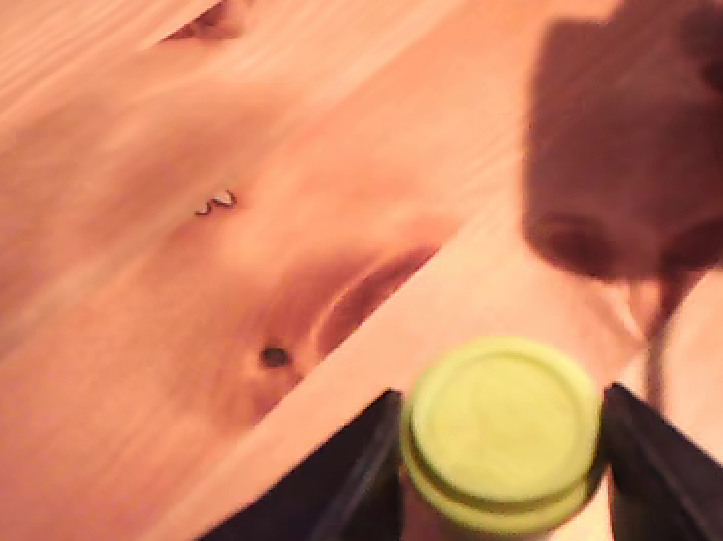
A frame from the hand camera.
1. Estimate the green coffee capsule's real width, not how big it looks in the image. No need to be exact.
Roughly 29 mm.
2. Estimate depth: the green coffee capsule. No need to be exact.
That's 121 mm.
